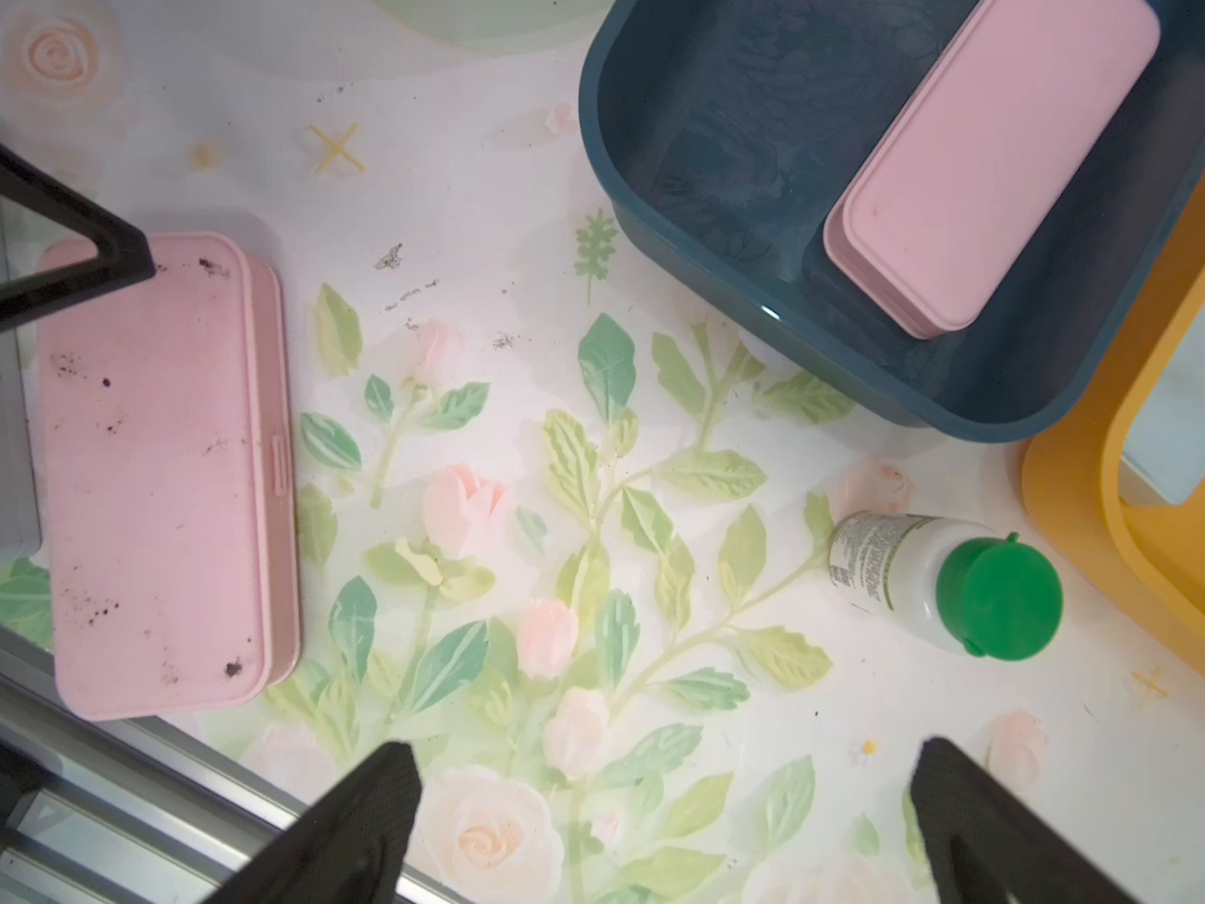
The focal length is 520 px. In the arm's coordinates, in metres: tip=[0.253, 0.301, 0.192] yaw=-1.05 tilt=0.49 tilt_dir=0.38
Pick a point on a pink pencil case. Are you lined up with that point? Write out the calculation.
Pink pencil case: pixel (960, 183)
Going straight down, the gripper lands at: (639, 573)
Gap right in the picture ≈ 0.159 m
Gap up in the picture ≈ 0.188 m
Picture right, in the arm's axes = (cos(yaw), sin(yaw)) = (cos(-1.05), sin(-1.05)) = (0.498, -0.867)
Picture up, in the arm's axes = (-sin(yaw), cos(yaw)) = (0.867, 0.498)
Move = gap right · picture right + gap up · picture up = 0.159 · (0.498, -0.867) + 0.188 · (0.867, 0.498) = (0.242, -0.044) m
Goal = tip + move = (0.253, 0.301) + (0.242, -0.044) = (0.495, 0.257) m
Length of the move = √(0.242² + (-0.044)²) = 0.246 m
Lined up (within 0.02 m)? 0.246 ≥ 0.02, so no
